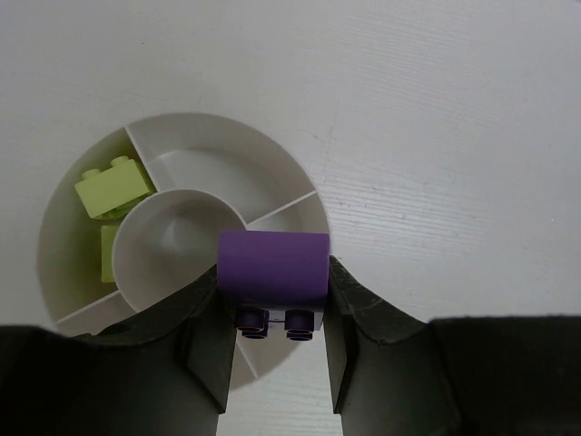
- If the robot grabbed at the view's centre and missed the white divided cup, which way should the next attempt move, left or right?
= left
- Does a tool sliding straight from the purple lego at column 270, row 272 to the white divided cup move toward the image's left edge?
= yes
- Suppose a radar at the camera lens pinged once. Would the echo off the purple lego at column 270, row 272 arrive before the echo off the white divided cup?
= yes
